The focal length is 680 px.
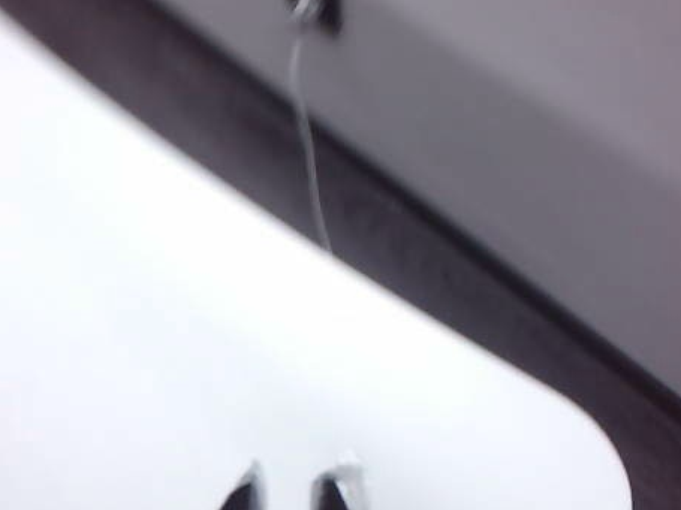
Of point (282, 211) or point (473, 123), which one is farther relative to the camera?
point (282, 211)

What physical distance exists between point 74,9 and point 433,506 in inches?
52.77

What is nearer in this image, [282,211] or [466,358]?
[466,358]

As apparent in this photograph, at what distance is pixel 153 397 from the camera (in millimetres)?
328

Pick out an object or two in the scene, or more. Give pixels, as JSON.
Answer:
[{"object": "thin pale cable", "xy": [306, 136]}]

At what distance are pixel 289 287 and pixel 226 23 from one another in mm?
816

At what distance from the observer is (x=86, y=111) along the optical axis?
399mm

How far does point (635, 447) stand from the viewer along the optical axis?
995 mm

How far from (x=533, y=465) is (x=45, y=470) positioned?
22.1 centimetres

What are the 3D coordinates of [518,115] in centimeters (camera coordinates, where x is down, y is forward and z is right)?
(-14.6, 70.6, 18.6)

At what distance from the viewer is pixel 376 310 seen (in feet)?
1.127

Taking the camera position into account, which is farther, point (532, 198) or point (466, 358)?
point (532, 198)

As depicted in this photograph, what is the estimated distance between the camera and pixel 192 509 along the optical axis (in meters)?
0.308

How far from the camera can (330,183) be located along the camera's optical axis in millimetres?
1159

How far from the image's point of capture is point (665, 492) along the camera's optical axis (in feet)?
3.195

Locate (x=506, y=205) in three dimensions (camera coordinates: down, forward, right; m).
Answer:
(-0.062, 0.855, 0.209)

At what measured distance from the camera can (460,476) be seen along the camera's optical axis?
31.1cm
